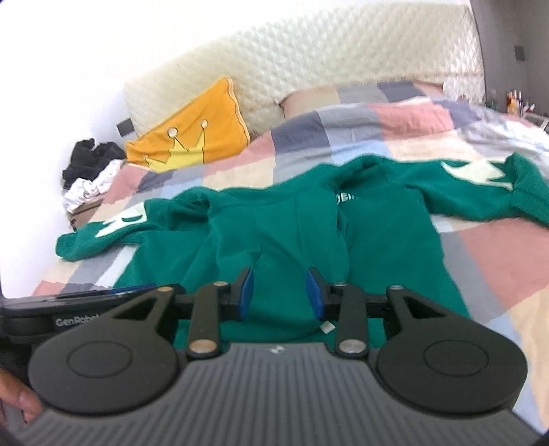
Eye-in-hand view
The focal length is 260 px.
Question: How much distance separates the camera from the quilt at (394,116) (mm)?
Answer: Looks like 651 mm.

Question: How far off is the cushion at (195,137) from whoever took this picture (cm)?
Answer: 93.4 cm.

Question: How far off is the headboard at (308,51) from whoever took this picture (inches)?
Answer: The camera is 34.5 in from the headboard at (308,51).

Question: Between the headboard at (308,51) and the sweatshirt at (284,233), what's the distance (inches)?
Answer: Around 34.2 in.

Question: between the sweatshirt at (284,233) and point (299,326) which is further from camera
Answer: It's the sweatshirt at (284,233).

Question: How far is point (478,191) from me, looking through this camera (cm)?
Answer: Around 37.0 cm.

